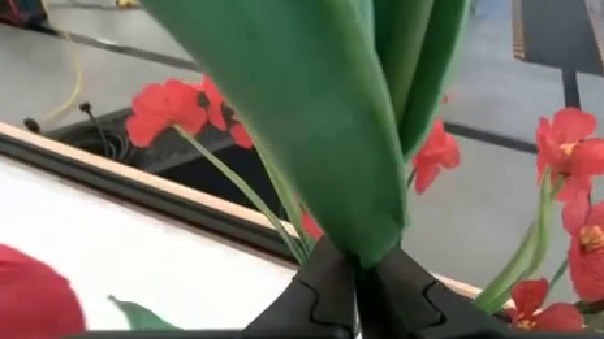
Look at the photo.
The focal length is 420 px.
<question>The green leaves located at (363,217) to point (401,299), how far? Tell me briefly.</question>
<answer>I get 2.6 cm.</answer>
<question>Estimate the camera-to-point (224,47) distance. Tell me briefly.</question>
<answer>About 7.3 cm from the camera.</answer>
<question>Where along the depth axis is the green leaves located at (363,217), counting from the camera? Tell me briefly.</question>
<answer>Its depth is about 9.1 cm.</answer>
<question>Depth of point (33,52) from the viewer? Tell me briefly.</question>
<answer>Looks like 212.4 cm.</answer>
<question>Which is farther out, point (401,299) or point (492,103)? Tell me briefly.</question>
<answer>Point (492,103) sits farther back.</answer>
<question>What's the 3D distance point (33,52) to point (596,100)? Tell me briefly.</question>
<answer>It's about 283.3 cm.</answer>
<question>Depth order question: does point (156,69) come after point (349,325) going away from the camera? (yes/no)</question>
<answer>yes</answer>
